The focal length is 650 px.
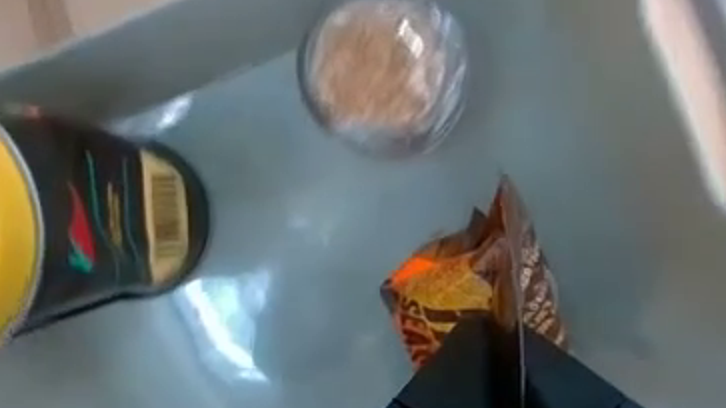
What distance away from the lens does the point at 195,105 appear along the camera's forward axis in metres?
0.21

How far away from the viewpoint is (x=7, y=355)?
21.6 cm

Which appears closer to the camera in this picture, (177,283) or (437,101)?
(437,101)

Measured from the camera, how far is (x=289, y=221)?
207 mm

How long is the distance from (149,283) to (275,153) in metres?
0.06

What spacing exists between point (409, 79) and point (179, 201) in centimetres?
7.9

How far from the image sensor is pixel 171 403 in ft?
0.69

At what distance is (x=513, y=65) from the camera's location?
199 mm

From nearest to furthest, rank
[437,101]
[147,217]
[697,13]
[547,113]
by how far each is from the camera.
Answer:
[697,13]
[437,101]
[147,217]
[547,113]

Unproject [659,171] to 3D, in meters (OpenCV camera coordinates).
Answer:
(0.079, -0.009, 0.166)

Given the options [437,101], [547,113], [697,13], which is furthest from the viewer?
[547,113]

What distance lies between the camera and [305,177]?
8.13 inches

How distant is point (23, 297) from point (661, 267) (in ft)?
0.51

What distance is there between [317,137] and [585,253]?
91 mm

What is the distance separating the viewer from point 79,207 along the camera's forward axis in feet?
0.43

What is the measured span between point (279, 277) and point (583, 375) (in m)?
0.14

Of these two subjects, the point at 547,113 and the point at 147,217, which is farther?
the point at 547,113

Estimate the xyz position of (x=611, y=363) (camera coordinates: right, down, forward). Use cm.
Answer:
(7.5, 4.8, 18.7)

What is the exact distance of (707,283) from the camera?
153 millimetres

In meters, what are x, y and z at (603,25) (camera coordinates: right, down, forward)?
(0.063, -0.047, 0.168)

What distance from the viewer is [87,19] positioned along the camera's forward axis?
21.6 centimetres

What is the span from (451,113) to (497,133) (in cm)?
5.3

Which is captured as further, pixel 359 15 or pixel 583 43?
pixel 583 43
